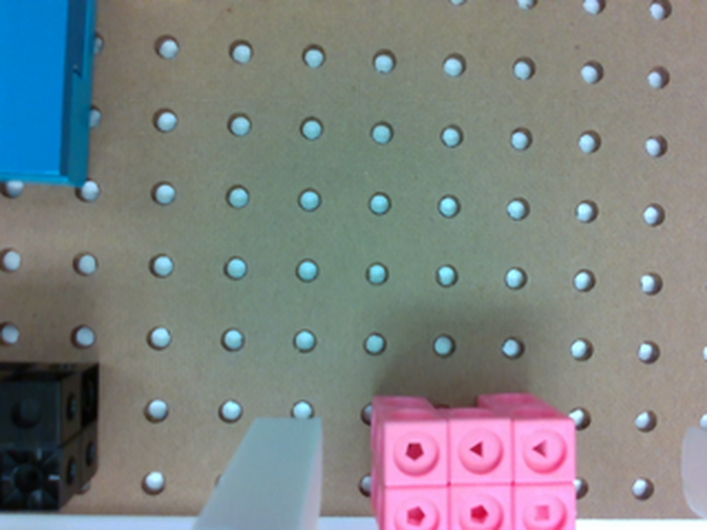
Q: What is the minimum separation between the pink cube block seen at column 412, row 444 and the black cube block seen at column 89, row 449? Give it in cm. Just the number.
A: 9.2
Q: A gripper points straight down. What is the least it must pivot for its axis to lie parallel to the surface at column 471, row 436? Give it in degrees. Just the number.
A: 79
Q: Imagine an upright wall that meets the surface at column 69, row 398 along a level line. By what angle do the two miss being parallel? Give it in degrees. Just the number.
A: 0
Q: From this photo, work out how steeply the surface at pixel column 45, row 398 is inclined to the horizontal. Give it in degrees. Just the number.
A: 11
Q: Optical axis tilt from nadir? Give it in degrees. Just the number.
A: 5
